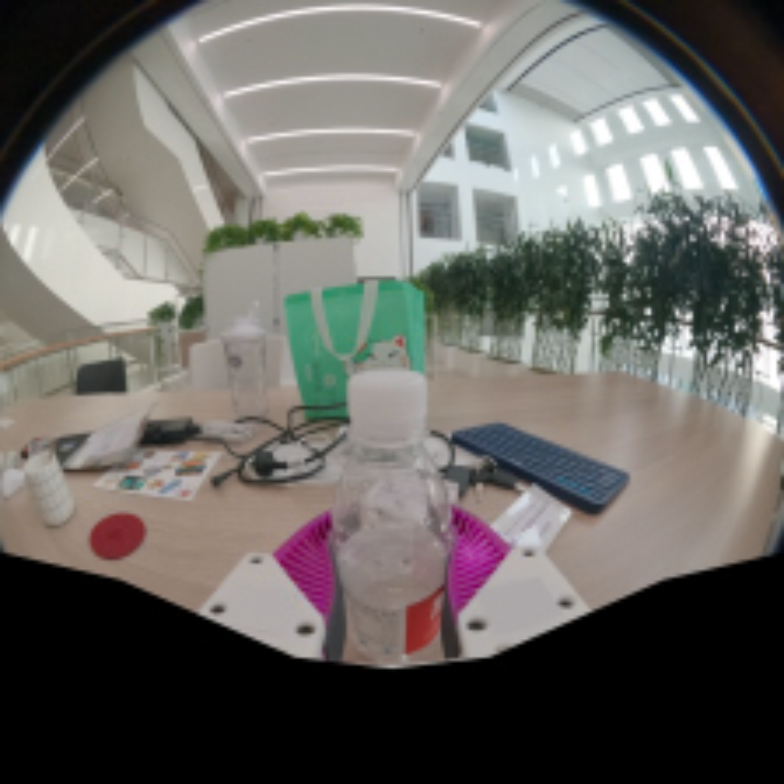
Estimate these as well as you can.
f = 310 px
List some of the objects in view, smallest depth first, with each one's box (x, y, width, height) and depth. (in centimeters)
- white plastic packet: [490, 483, 80, 70]; 24.5 cm
- blue keyboard: [452, 424, 178, 90]; 29.7 cm
- sticker sheet: [94, 452, 130, 48]; 32.3 cm
- green shopping bag: [284, 280, 143, 126]; 53.0 cm
- green potted plant: [525, 220, 77, 151]; 220.6 cm
- green potted plant: [203, 224, 49, 32]; 238.9 cm
- green potted plant: [248, 217, 32, 28]; 248.1 cm
- green potted plant: [280, 214, 42, 28]; 253.7 cm
- green potted plant: [147, 301, 31, 67]; 258.0 cm
- green potted plant: [326, 214, 38, 24]; 260.6 cm
- green potted plant: [178, 294, 28, 74]; 261.3 cm
- green potted plant: [448, 248, 38, 102]; 374.2 cm

